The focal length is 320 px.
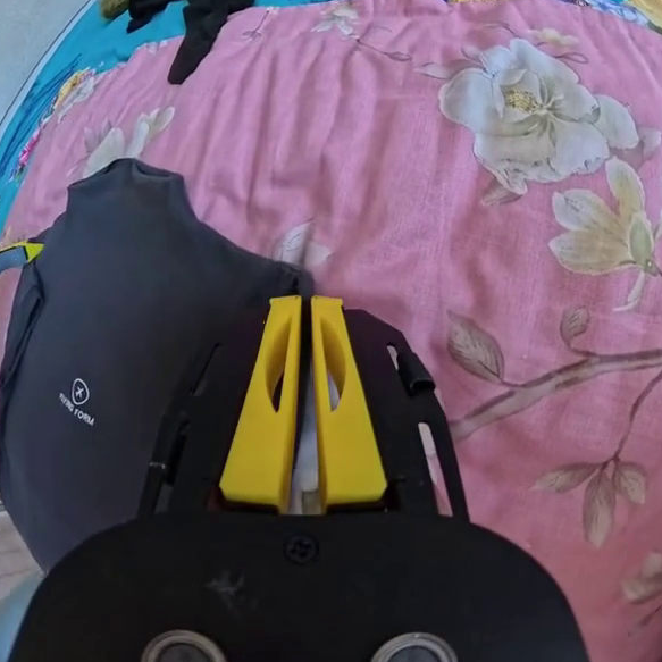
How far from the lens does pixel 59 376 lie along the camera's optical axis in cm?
25.4

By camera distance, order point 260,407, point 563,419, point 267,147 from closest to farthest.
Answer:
point 260,407 → point 563,419 → point 267,147

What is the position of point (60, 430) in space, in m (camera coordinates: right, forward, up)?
(-0.268, 0.242, -0.109)

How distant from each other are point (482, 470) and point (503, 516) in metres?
0.03

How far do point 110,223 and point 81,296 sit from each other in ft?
0.26

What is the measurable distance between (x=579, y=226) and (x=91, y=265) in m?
0.38

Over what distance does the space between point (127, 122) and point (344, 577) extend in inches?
16.76

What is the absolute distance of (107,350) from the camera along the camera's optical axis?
0.23 metres

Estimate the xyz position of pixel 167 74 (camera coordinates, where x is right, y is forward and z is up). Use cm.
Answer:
(-18.8, 26.5, 29.9)

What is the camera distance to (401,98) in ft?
0.54

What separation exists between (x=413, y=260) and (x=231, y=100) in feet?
0.67

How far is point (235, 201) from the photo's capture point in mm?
205

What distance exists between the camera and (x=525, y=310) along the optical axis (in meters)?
0.14

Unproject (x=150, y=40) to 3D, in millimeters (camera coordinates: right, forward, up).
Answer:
(-273, 309, 446)

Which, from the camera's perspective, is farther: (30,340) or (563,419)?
(30,340)

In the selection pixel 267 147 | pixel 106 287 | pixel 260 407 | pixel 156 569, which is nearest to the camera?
pixel 156 569

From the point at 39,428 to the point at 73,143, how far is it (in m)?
0.39

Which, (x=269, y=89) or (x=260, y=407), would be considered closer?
(x=260, y=407)

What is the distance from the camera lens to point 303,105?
18.8 cm

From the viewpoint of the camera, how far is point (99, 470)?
222mm

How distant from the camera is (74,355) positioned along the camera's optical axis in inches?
9.77

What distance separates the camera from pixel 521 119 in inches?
5.45

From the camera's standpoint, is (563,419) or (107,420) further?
(107,420)
